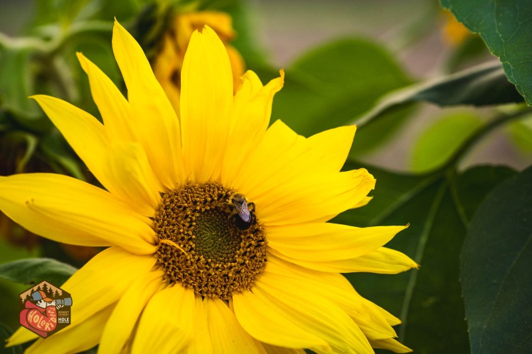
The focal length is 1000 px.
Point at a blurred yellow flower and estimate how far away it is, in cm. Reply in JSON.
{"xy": [181, 43], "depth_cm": 43.0}
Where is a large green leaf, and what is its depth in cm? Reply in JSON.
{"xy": [340, 89], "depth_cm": 56.6}
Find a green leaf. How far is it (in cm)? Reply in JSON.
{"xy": [452, 91], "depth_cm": 41.7}
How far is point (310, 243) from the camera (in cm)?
34.2
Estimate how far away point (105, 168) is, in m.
0.316
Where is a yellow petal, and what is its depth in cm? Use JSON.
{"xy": [149, 110], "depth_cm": 32.4}
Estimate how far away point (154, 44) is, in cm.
42.6
